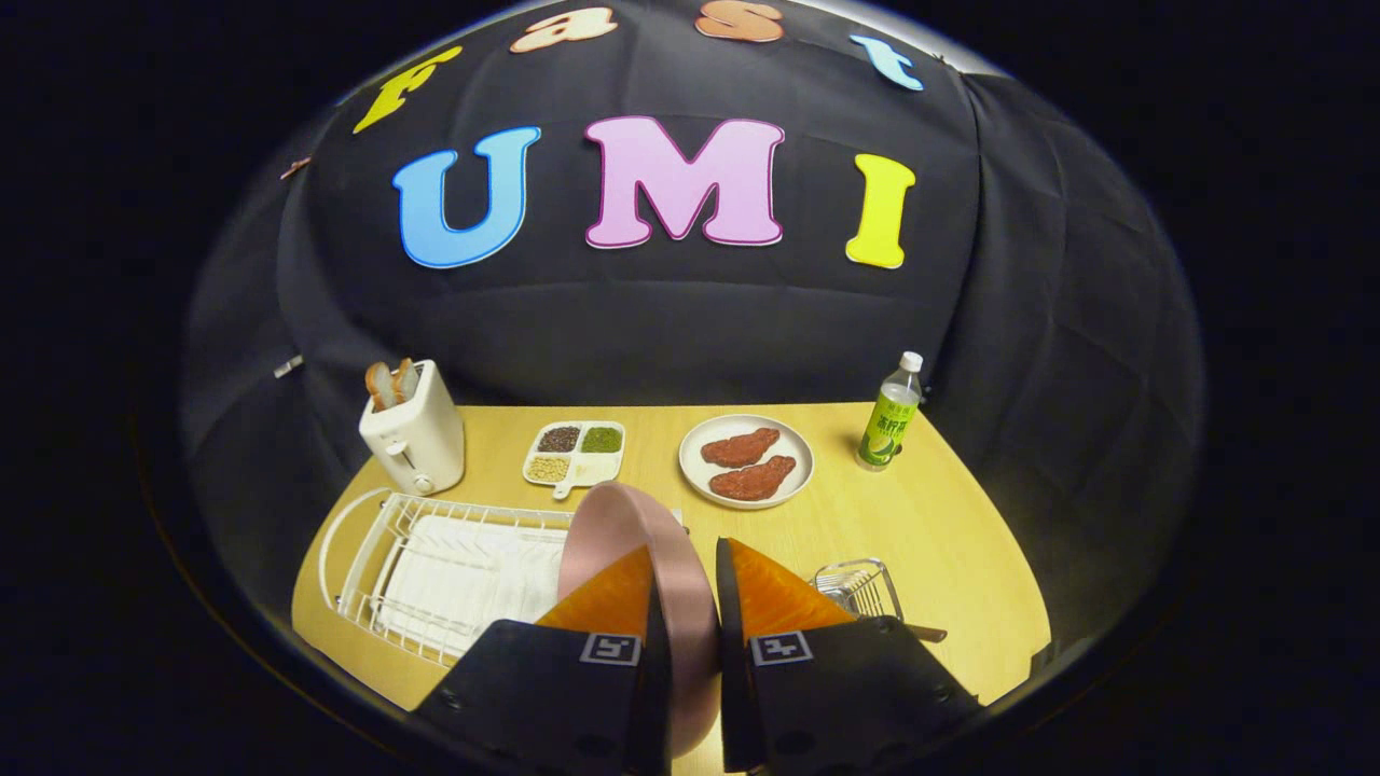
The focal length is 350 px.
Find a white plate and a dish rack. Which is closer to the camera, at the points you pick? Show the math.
White plate: pixel (720, 427), depth: about 55.6 cm
Dish rack: pixel (457, 562), depth: about 31.8 cm
Compare the depths: 31.8 < 55.6
Closer: dish rack
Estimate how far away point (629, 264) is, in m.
0.528
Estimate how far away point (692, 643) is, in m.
0.078
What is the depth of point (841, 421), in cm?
60.3
